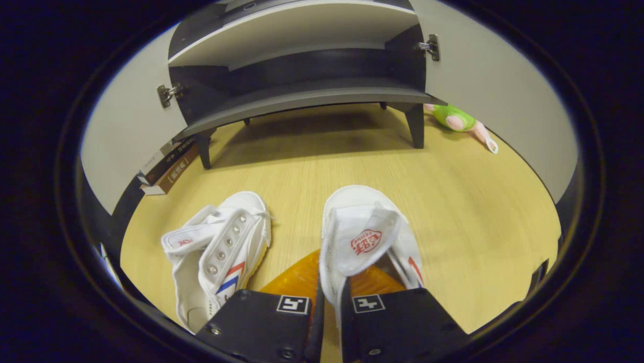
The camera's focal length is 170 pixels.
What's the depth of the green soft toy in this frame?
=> 0.268m
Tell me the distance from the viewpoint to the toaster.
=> toaster not found
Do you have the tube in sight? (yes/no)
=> no
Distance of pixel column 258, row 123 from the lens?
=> 0.487m
